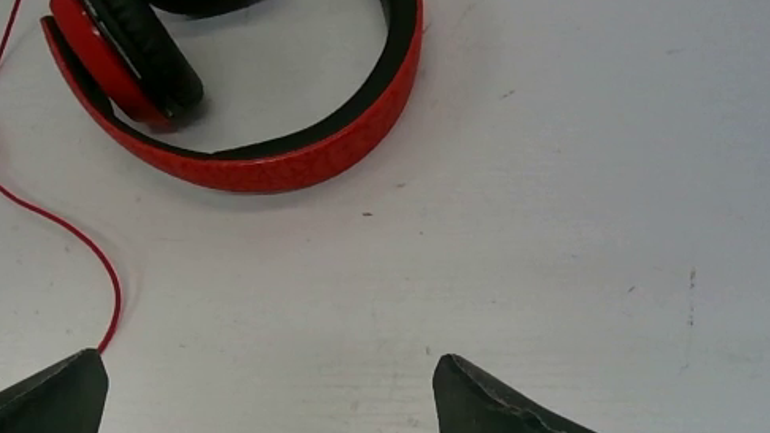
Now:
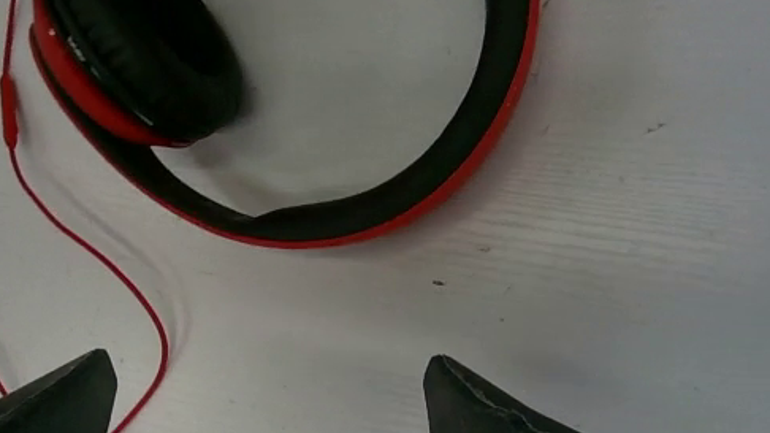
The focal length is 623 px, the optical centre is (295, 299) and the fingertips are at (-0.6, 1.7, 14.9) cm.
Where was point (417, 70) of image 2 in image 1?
[336, 77]
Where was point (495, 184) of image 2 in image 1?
[402, 142]
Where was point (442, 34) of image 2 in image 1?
[352, 55]
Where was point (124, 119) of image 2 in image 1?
[118, 71]
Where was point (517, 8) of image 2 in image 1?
[408, 11]
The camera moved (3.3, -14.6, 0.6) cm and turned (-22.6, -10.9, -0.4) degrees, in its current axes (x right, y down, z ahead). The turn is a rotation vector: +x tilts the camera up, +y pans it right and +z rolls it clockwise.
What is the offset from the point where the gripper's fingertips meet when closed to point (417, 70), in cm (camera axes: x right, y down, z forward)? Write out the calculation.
Same point in image 1: (336, 77)
Lens distortion: small
Corrected for the turn = (336, 77) rotated by (22.6, 10.9, 0.4) degrees = (492, -283)
Shift in y = -283 - 70 = -353 px
Pixels from centre = -283 - 299 = -582 px
Depth = (focal length * move down - pixels from centre * move ahead) / shift = (623 * (-14.6) - (-582) * 0.6) / (-353) = (-9095.8 - (-349.2)) / (-353) = -8746.6 / (-353) = 24.8 cm
Right of the camera = (x - centre x) * depth / focal length = (417 - 295) * 24.8 / 623 = 4.9 cm
Down from the camera = (y - centre y) * depth / focal length = (70 - 299) * 24.8 / 623 = -9.1 cm
From the fingertips = (right, down, depth) - fingertips = (4.9, -9.1, 24.8) - (-0.6, 1.7, 14.9) = (5.5, -10.8, 9.9) cm
Between the fingers? no
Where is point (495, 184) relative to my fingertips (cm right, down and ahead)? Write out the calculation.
Same point in image 1: (402, 142)
Lens distortion: small
Corrected for the turn = (402, 142) rotated by (22.6, 10.9, 0.4) degrees = (573, -187)
Shift in y = -187 - 184 = -371 px
Pixels from centre = -187 - 299 = -486 px
Depth = (focal length * move down - pixels from centre * move ahead) / shift = (623 * (-14.6) - (-486) * 0.6) / (-371) = (-9095.8 - (-291.6)) / (-371) = -8804.2 / (-371) = 23.7 cm
Right of the camera = (x - centre x) * depth / focal length = (495 - 295) * 23.7 / 623 = 7.6 cm
Down from the camera = (y - centre y) * depth / focal length = (184 - 299) * 23.7 / 623 = -4.4 cm
From the fingertips = (right, down, depth) - fingertips = (7.6, -4.4, 23.7) - (-0.6, 1.7, 14.9) = (8.2, -6.1, 8.8) cm
Between the fingers? no
